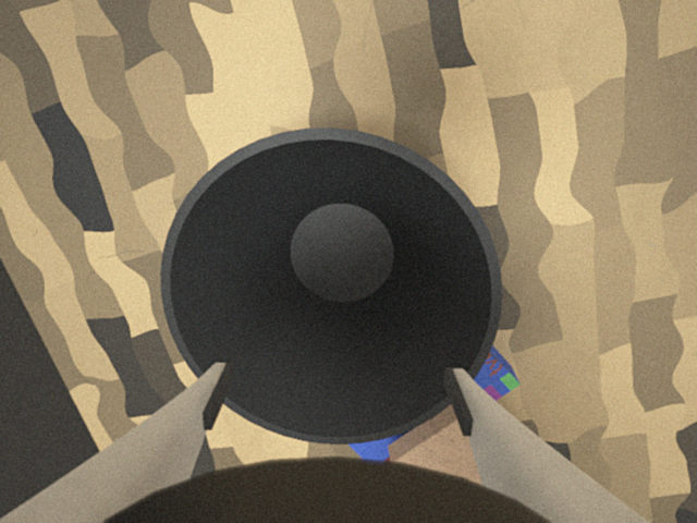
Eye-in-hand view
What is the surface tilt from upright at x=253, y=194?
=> 29°
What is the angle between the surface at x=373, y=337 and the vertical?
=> 31°
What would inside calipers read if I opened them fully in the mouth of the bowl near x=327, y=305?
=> 13.2 centimeters
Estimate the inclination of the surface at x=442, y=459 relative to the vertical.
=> 76°
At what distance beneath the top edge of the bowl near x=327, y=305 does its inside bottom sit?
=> 6.7 centimeters
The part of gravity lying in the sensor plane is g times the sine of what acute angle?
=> 20°
